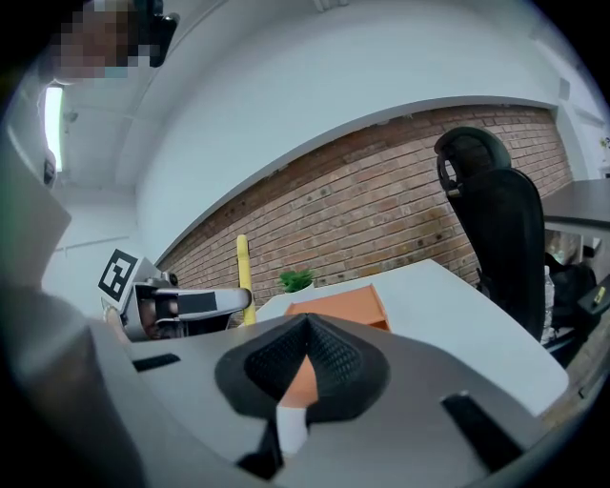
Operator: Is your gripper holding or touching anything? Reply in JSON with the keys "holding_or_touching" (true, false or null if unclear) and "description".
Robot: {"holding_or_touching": null, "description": "An orange and white shape shows between the dark fingertips, but it is unclear whether they are touching anything"}
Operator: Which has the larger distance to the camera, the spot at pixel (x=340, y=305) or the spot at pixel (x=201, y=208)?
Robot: The spot at pixel (x=201, y=208)
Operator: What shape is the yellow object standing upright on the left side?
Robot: Long, thin and rod-like
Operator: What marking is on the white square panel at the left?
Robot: A black-and-white square fiducial-style marker
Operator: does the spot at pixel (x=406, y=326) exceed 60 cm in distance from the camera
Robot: No
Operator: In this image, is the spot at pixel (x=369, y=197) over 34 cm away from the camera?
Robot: Yes
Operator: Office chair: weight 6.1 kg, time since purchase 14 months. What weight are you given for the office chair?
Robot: The office chair's weight is given as 6.1 kg.
